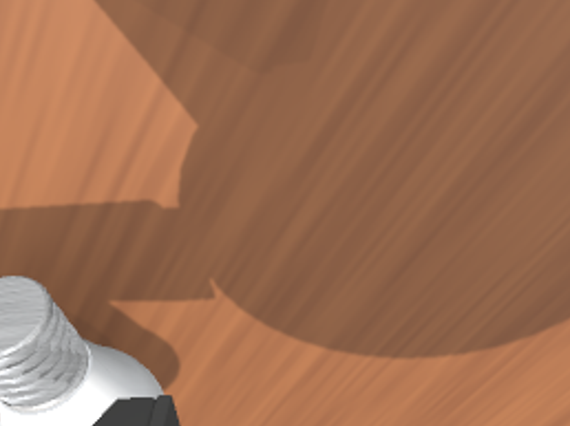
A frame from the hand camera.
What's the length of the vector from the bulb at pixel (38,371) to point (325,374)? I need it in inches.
2.5 in
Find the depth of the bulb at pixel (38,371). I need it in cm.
15.3 cm
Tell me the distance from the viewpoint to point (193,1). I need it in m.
0.127 m
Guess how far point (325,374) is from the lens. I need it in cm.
19.3 cm
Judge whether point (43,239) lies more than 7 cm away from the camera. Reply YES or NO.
YES
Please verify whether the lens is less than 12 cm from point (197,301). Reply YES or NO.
NO
